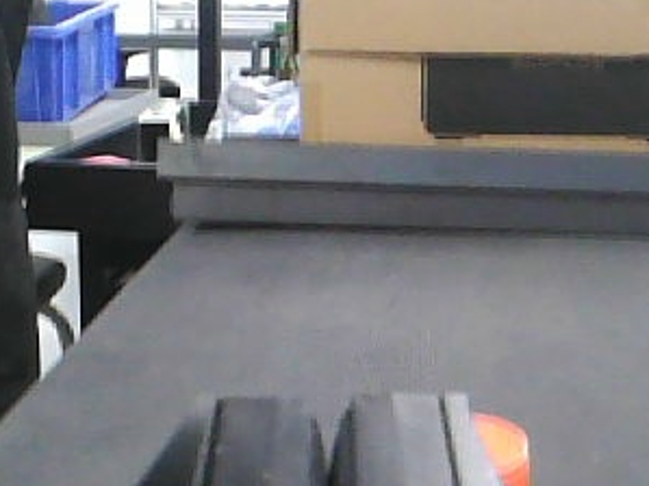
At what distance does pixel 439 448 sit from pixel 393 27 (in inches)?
33.64

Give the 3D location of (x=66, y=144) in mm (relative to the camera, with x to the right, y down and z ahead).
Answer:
(-375, -144, 1536)

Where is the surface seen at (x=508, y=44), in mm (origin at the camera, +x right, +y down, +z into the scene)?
(162, -175, 927)

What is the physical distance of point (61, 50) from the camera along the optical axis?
1.553 meters

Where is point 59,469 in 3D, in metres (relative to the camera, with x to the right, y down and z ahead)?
(-0.132, 0.112, 0.540)

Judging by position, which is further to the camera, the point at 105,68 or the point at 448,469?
the point at 105,68

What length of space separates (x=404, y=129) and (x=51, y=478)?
0.517 metres

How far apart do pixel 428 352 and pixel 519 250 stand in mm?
253

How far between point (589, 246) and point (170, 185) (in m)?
0.615

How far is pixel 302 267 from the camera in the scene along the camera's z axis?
0.867m

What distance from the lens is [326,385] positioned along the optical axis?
25.08 inches

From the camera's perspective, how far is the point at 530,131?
95.2 cm

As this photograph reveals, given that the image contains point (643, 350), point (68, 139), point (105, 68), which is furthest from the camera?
point (105, 68)

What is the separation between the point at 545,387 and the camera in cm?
63.6

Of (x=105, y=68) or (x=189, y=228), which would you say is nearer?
(x=189, y=228)

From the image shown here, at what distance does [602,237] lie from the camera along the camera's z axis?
94.6 centimetres

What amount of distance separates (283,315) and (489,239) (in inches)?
10.13

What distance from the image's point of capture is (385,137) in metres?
0.957

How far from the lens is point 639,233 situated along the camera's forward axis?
3.098 ft

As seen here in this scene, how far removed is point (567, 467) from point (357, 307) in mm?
259

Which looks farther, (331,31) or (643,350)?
(331,31)

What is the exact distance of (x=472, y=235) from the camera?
95.5 cm

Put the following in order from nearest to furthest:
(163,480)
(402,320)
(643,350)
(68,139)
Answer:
(163,480)
(643,350)
(402,320)
(68,139)
